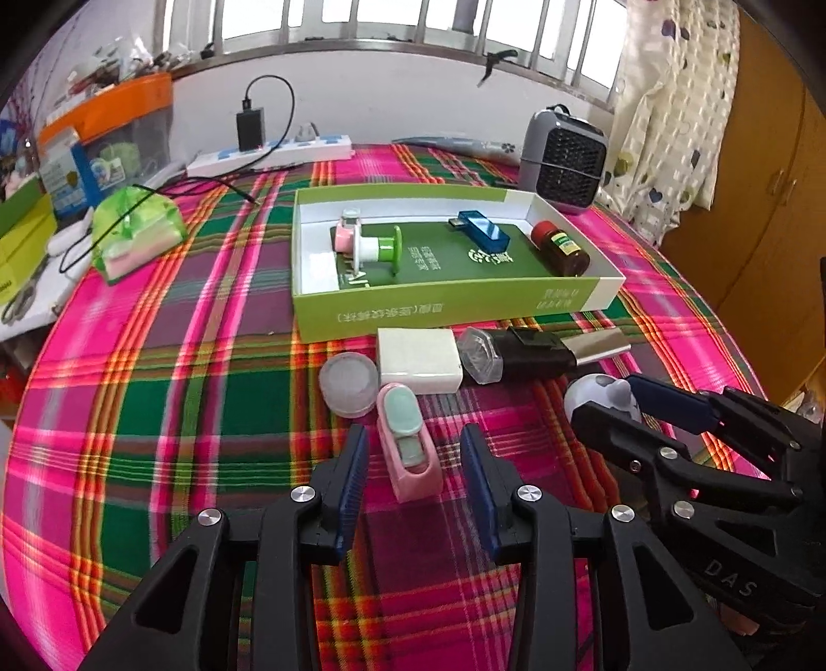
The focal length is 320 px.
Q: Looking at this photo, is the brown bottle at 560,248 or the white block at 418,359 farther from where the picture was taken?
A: The brown bottle
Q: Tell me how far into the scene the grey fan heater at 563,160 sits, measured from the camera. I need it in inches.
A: 11.8 in
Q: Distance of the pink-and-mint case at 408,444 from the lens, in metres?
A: 0.122 m
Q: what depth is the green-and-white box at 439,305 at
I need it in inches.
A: 6.9 in
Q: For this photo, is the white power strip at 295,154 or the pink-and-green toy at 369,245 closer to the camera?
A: The pink-and-green toy
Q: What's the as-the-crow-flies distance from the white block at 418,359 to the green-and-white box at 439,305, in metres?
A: 0.040 m
